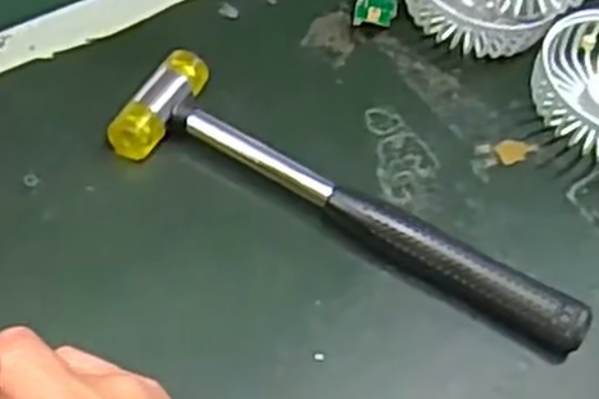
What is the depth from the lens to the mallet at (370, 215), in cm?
45.4
